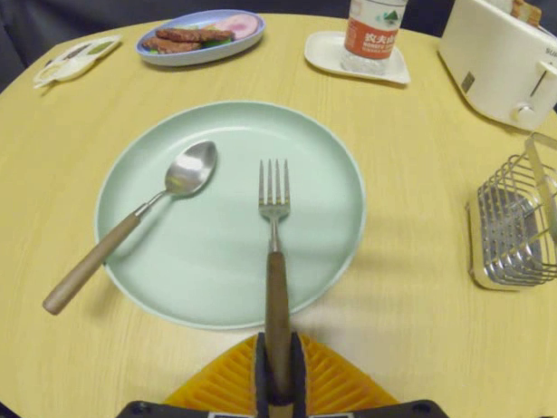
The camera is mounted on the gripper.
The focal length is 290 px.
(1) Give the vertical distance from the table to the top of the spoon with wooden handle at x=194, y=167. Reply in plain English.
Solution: Measured up from the table, the highest point of the spoon with wooden handle at x=194, y=167 is at 6.0 centimetres.
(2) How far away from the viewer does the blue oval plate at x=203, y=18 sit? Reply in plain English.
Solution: The picture puts the blue oval plate at x=203, y=18 at a depth of 39.9 centimetres.
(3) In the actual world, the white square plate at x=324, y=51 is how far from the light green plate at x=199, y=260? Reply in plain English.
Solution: Measured in 3D, the distance from the white square plate at x=324, y=51 to the light green plate at x=199, y=260 is 35.6 centimetres.
